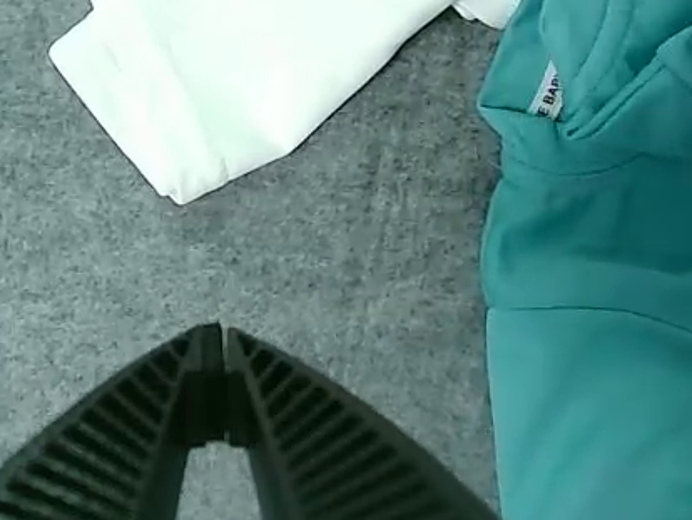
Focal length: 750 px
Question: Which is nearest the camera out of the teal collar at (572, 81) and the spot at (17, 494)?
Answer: spot at (17, 494)

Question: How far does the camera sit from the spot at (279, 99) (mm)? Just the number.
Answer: 272

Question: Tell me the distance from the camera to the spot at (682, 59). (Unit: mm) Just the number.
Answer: 227

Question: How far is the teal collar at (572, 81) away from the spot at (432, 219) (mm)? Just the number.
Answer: 65

